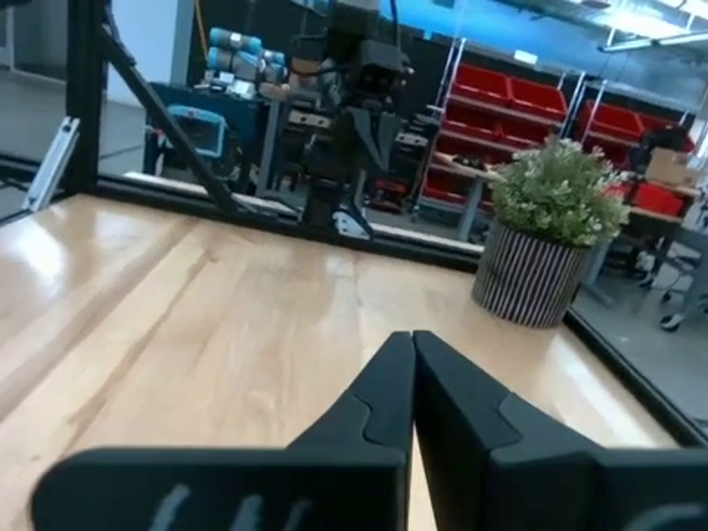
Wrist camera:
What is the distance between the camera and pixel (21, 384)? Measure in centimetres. 33.1 centimetres.
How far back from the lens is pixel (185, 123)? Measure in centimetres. 267.7 centimetres.
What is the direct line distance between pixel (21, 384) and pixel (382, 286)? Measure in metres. 0.417 metres.
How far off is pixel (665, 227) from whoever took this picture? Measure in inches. 133.6 inches.
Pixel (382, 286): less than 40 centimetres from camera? No.
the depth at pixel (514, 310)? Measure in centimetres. 62.4 centimetres.
